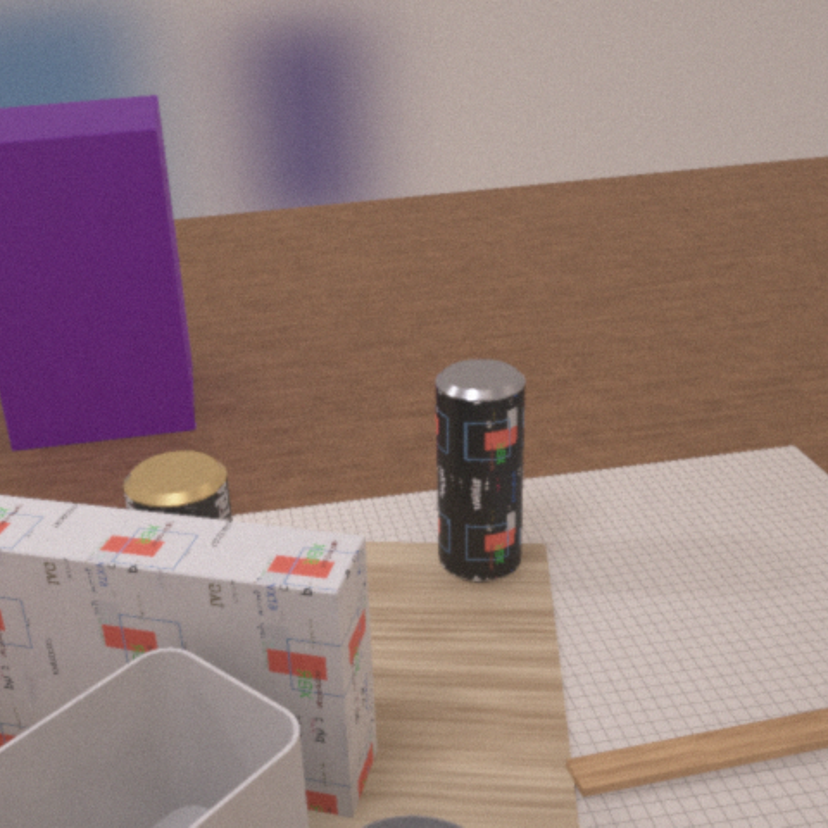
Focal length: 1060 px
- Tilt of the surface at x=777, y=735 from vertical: 90°
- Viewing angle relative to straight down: 64°
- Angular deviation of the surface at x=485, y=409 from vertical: 0°
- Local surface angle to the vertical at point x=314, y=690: 0°
